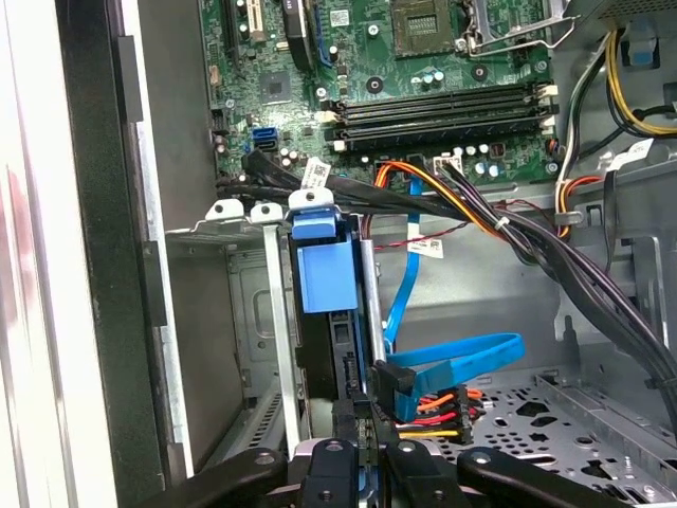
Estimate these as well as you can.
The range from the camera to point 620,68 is 30 cm.
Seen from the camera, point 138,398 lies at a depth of 15 cm.
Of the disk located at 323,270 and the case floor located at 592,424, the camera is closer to the disk.
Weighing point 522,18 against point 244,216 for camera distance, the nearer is point 244,216.
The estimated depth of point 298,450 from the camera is 12 cm.
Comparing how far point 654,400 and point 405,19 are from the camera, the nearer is point 654,400.
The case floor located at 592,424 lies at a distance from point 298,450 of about 19 cm.
